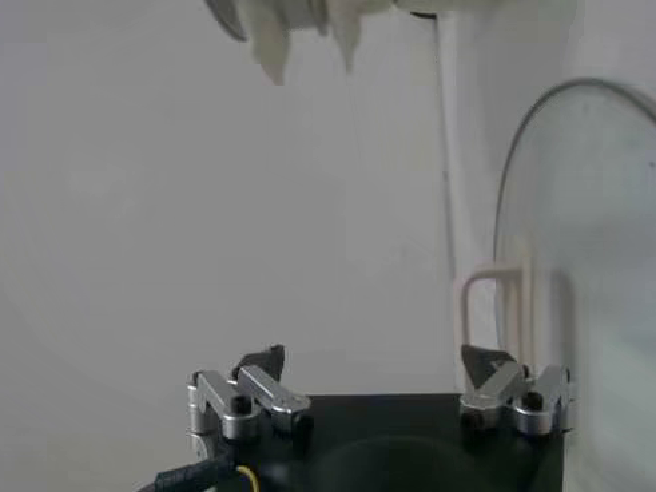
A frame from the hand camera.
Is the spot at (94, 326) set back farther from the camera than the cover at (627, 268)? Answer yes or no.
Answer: Yes.
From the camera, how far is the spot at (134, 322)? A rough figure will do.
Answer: Roughly 70 centimetres.
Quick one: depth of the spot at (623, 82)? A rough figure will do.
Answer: Roughly 20 centimetres.
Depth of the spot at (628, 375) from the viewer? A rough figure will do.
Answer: Roughly 21 centimetres.
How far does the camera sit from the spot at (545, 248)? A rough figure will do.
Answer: Roughly 30 centimetres.
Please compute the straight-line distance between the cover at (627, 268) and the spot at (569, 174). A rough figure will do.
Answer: Roughly 7 centimetres.
